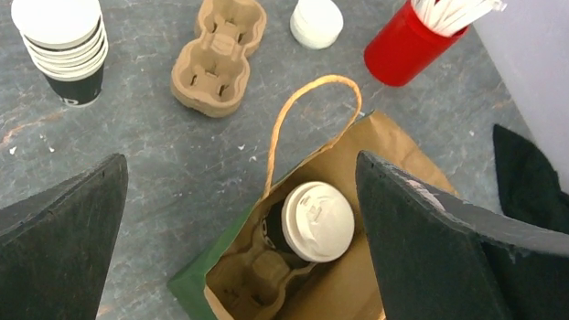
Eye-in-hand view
Distance from the fingertips to the white round plastic lid near (x=57, y=8): 36.3 cm.
The left/right displacement of the paper bag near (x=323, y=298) relative to the tool tip is 8.3 cm to the right.
The gripper's remaining advance to be level with the paper bag is 2.9 cm.
